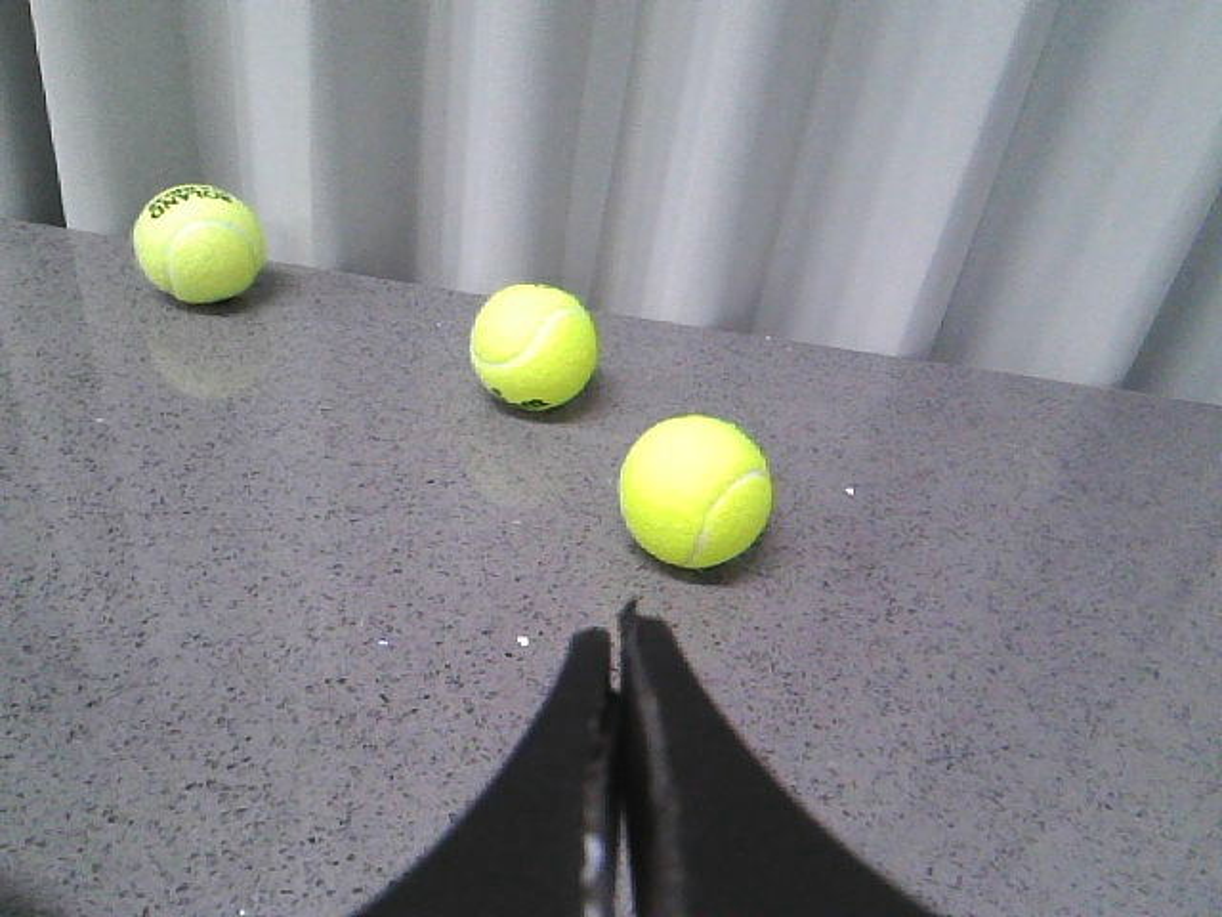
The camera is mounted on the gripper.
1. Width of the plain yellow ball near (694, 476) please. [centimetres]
6.5 centimetres
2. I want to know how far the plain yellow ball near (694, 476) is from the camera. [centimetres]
38.8 centimetres
